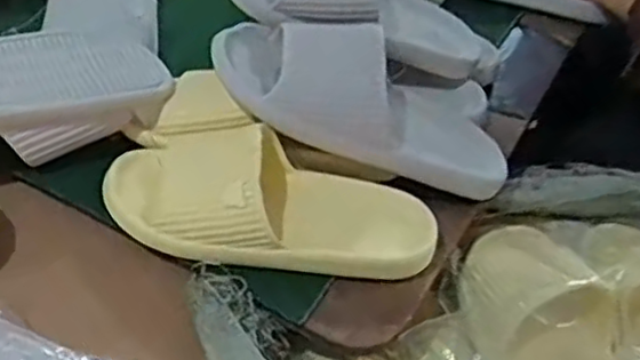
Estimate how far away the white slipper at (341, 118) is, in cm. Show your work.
Opposite edges: (210, 52), (505, 157)
Real span across the line of sight ~ 26.3 cm
Span in the image = sqrt((505 - 210)**2 + (157 - 52)**2) = 313 px
Focal length ~ 780 px
Depth = focal length * real span / span in the image = 780 * 26.3 / 313 = 65.5 cm
